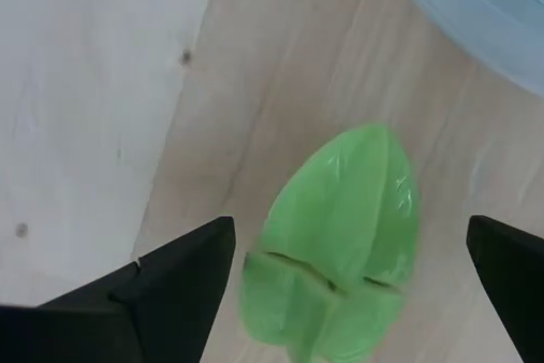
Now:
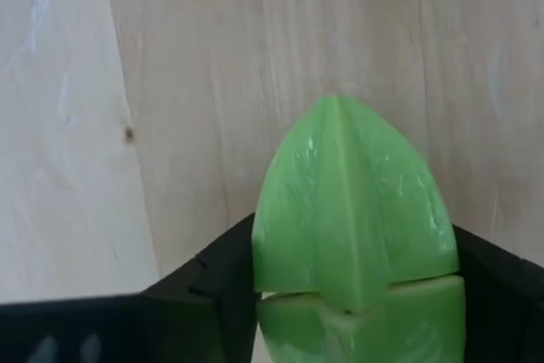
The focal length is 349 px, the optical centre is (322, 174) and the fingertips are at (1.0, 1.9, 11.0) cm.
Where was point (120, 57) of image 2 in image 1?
out of view
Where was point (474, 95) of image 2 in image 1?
[462, 166]
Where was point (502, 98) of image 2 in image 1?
[478, 177]
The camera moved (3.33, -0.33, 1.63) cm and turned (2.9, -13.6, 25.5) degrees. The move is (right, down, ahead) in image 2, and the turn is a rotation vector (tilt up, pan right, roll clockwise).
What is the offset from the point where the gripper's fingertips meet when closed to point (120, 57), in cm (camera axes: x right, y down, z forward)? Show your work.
Same point in image 1: out of view, so can't triangulate
Depth ≈ 10.9 cm
Right of the camera = (x - centre x) · depth / focal length = (120 - 322) · 10.9 / 349 = -6.3 cm
Down from the camera = (y - centre y) · depth / focal length = (57 - 174) · 10.9 / 349 = -3.7 cm
Offset = (right, down, depth) - fingertips = (-6.3, -3.7, 10.9) - (1.0, 1.9, 11.0) = (-7.3, -5.6, -0.1) cm
Between the fingers? no
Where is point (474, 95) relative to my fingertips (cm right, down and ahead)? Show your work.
Same point in image 1: (462, 166)
Lens distortion: small
Corrected for the turn = (462, 166) rotated by (-2.9, 13.6, -25.5) degrees = (550, 96)
Shift in x = 550 - 474 = 76 px
Pixels from centre = 550 - 322 = 228 px
Depth = (focal length · move right - pixels from centre · move ahead) / shift = (349 · 3.33 - 228 · 1.63) / 76 = (1162.17 - 371.64) / 76 = 790.53 / 76 = 10.4 cm
Right of the camera = (x - centre x) · depth / focal length = (474 - 322) · 10.4 / 349 = 4.5 cm
Down from the camera = (y - centre y) · depth / focal length = (95 - 174) · 10.4 / 349 = -2.4 cm
Offset = (right, down, depth) - fingertips = (4.5, -2.4, 10.4) - (1.0, 1.9, 11.0) = (3.5, -4.3, -0.6) cm
Between the fingers? no
